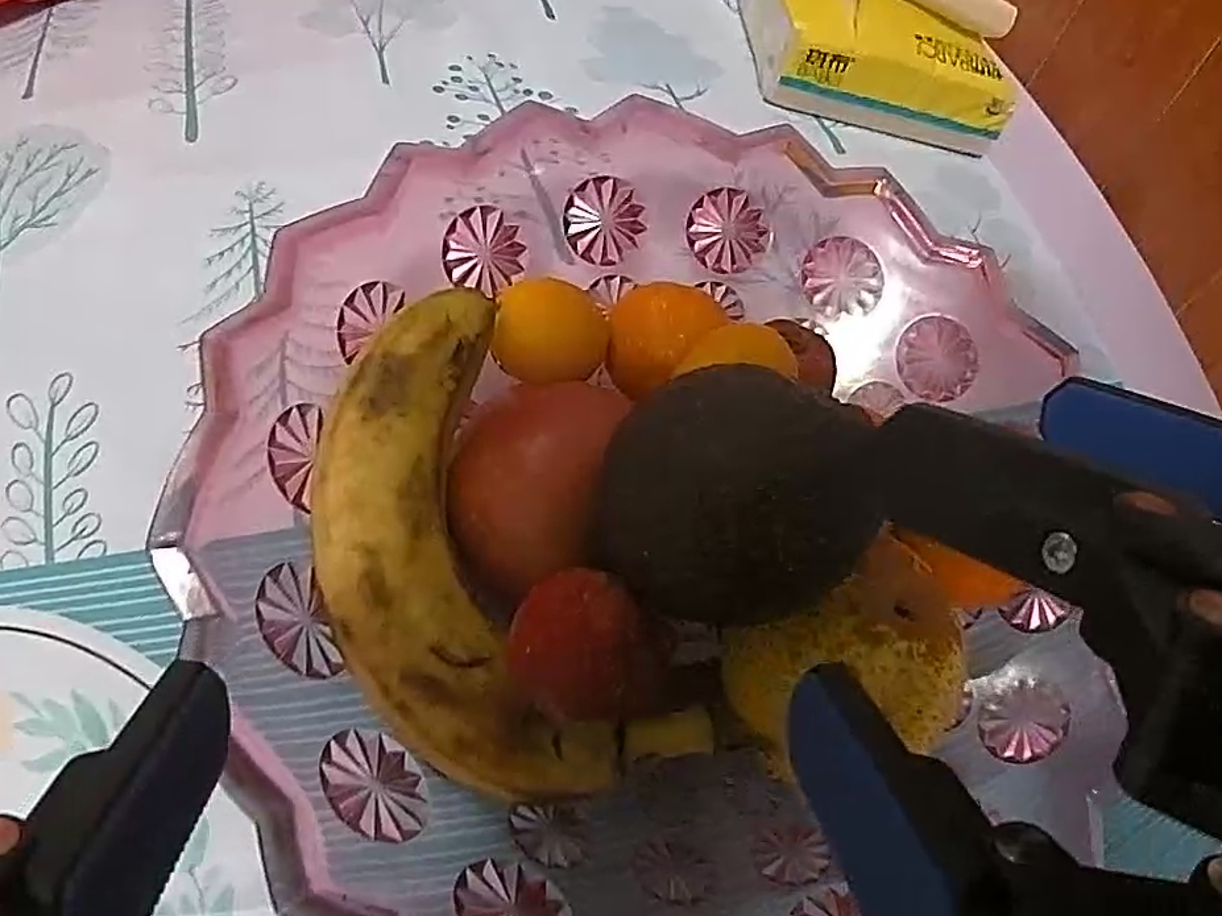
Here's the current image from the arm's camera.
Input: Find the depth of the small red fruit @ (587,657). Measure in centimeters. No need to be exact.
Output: 16 cm
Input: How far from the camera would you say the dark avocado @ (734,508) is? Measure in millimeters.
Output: 151 mm
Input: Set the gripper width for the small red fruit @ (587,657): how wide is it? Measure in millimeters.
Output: 33 mm
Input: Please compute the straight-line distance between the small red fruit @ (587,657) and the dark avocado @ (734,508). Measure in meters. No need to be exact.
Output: 0.04 m
